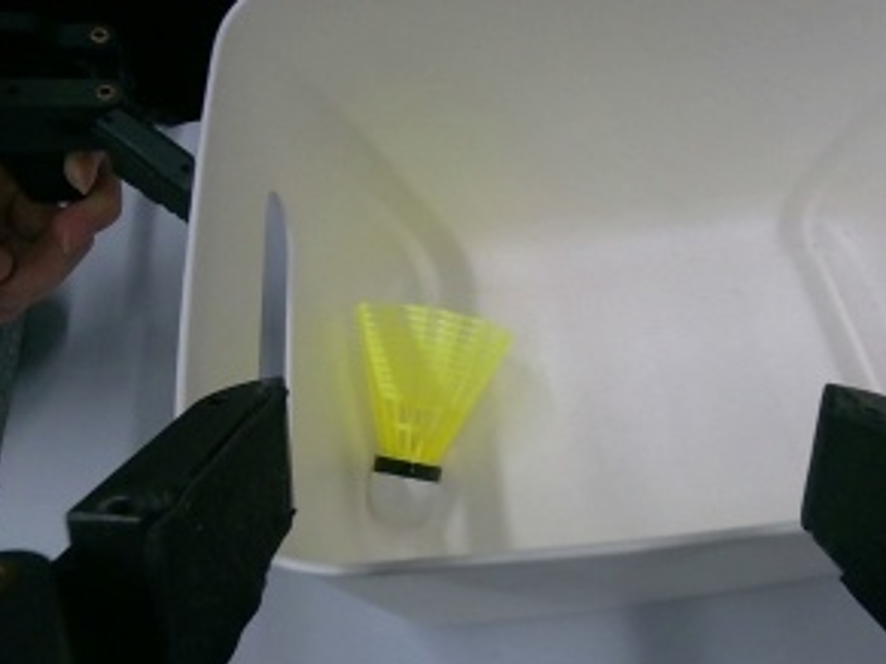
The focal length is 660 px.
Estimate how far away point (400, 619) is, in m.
0.25
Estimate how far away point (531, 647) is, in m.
0.24
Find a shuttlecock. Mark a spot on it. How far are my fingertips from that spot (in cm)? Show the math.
Where the fingertips would meet: pixel (534, 416), depth: about 11.2 cm
Shuttlecock: pixel (436, 348), depth: about 24.7 cm
Ahead = object depth - fingertip depth = 24.7 - 11.2 = 13.5 cm
Right of the fingertips: about -2.6 cm
Down from the fingertips: about -1.5 cm
Straight-line distance = sqrt(ahead^2 + right^2 + down^2) = sqrt(13.5^2 + (-2.6)^2 + (-1.5)^2) = 13.8 cm
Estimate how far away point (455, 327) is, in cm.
24.7
